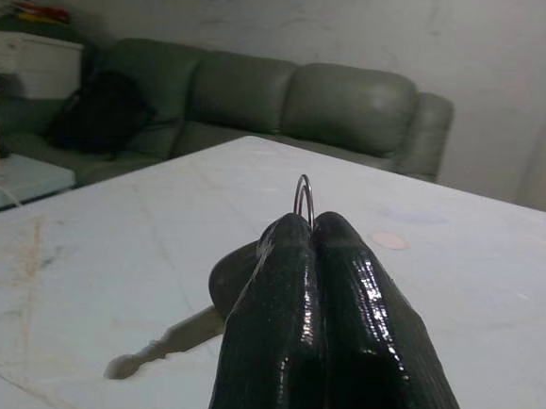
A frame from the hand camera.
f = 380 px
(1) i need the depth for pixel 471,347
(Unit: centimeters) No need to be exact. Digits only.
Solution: 31
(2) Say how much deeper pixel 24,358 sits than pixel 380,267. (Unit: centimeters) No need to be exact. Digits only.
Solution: 15
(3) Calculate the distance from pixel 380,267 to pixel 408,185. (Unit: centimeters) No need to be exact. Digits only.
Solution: 81
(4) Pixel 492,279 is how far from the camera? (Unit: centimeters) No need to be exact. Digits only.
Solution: 43
